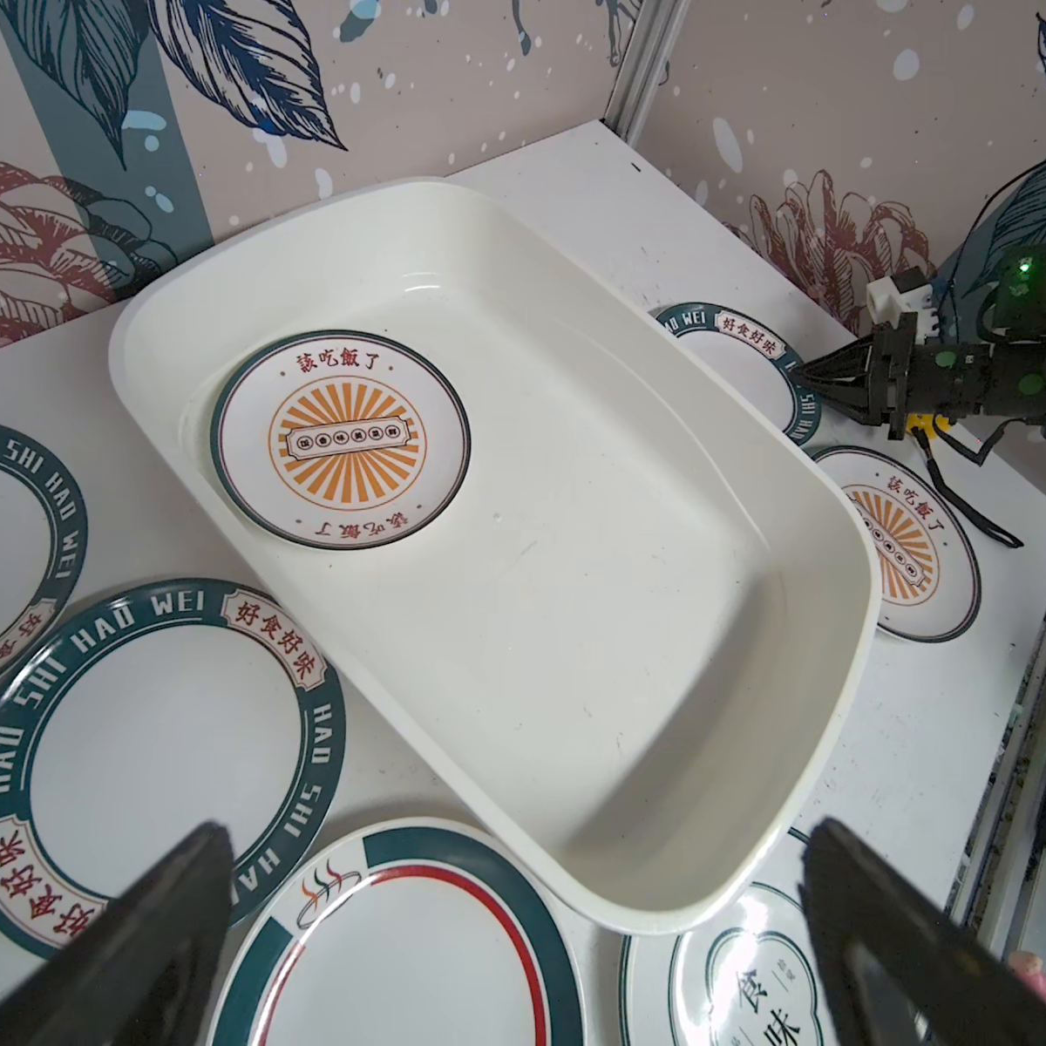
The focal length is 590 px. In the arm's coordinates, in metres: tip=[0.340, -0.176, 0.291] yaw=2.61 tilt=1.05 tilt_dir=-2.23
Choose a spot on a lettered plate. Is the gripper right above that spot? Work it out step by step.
Lettered plate: pixel (168, 716)
Where the gripper would land: (403, 892)
Gap right in the picture ≈ -0.138 m
Gap up in the picture ≈ 0.078 m
Picture right, in the arm's axes = (cos(yaw), sin(yaw)) = (cos(2.61), sin(2.61)) = (-0.862, 0.507)
Picture up, in the arm's axes = (-sin(yaw), cos(yaw)) = (-0.507, -0.862)
Move = gap right × picture right + gap up × picture up = -0.138 × (-0.862, 0.507) + 0.078 × (-0.507, -0.862) = (0.079, -0.137) m
New position = tip + move = (0.340, -0.176) + (0.079, -0.137) = (0.419, -0.313) m
Length of the move = √(0.079² + (-0.137)²) = 0.158 m
Lined up (within 0.02 m)? 0.158 ≥ 0.02, so no
